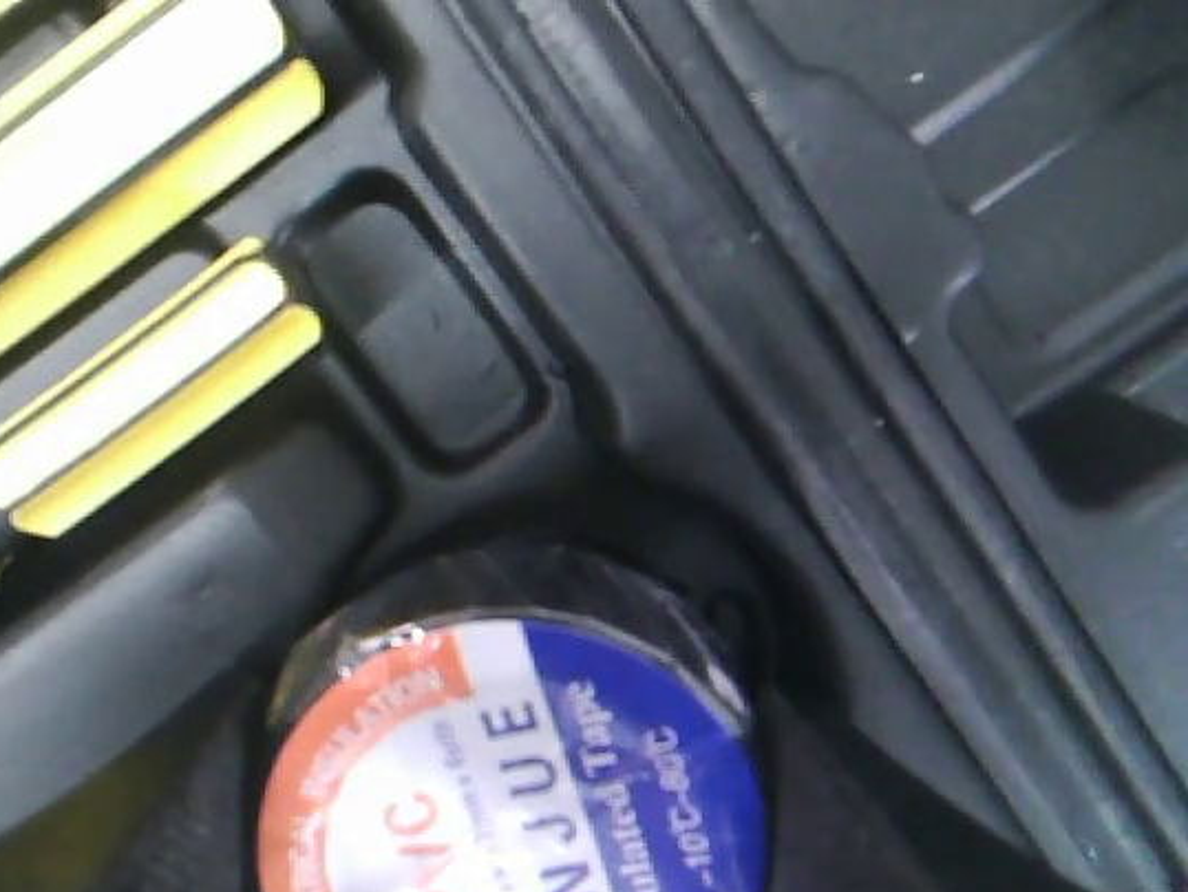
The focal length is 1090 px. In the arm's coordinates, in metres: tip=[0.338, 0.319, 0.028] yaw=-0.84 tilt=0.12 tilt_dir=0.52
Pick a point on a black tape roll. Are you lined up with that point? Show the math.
Black tape roll: at (515, 829)
Where the gripper would land: (493, 789)
Error right in the picture ≈ 0.002 m
Error up in the picture ≈ 0.004 m
Picture right, in the arm's axes = (cos(yaw), sin(yaw)) = (cos(-0.84), sin(-0.84)) = (0.667, -0.745)
Picture up, in the arm's axes = (-sin(yaw), cos(yaw)) = (0.745, 0.667)
Move = error right * picture right + error up * picture up = 0.002 * (0.667, -0.745) + 0.004 * (0.745, 0.667) = (0.004, 0.001) m
Goal = tip + move = (0.338, 0.319) + (0.004, 0.001) = (0.342, 0.320) m
Distance to move = sqrt(0.004^2 + 0.001^2) = 0.004 m
Lined up (within 0.02 m)? 0.004 < 0.02, so yes
